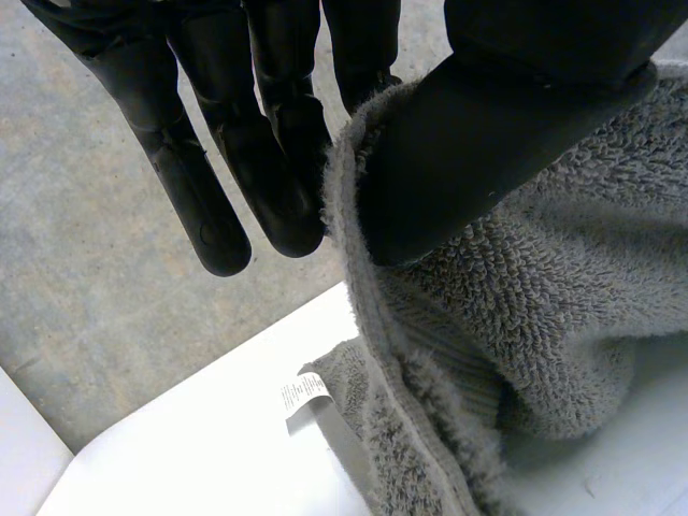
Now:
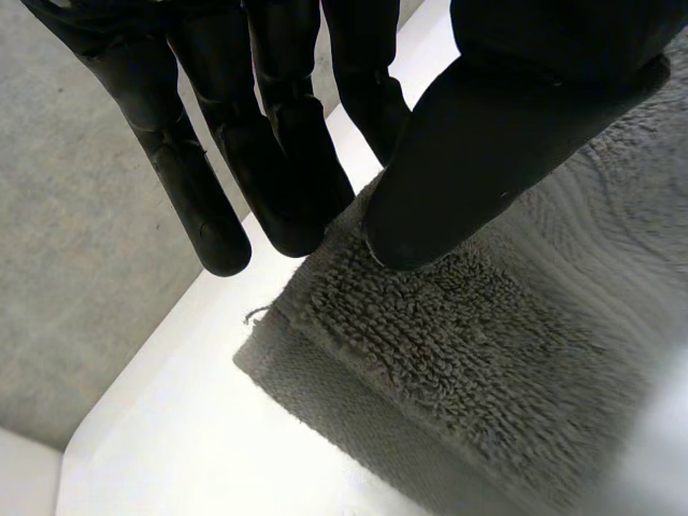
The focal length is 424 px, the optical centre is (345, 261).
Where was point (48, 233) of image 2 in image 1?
[156, 231]
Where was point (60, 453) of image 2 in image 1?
[71, 455]
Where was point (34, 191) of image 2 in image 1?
[161, 189]
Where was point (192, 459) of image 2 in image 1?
out of view
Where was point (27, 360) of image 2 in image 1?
[86, 345]
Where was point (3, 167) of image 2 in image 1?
[146, 159]
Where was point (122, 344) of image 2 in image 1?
[175, 364]
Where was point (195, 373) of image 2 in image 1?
[227, 433]
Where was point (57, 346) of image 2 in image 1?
[117, 342]
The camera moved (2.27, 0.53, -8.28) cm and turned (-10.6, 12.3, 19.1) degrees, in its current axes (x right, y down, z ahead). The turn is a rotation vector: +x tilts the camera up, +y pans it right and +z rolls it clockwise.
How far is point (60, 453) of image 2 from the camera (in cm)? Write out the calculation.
In image 1: (71, 455)
Lens distortion: small
With the camera's turn undone = (71, 455) rotated by (10.6, -12.3, -19.1) degrees = (32, 487)
Disparity in y = 487 - 453 = 34 px
Pixels from centre = 487 - 261 = 226 px
Depth = (focal length * move down - pixels from centre * move ahead) / disparity = (424 * 0.53 - 226 * (-8.28)) / 34 = (224.72 - (-1871.28)) / 34 = 2096 / 34 = 61.6 cm
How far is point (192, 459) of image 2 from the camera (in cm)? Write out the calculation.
In image 1: out of view, so can't triangulate
Depth by eye ≈ 39.7 cm
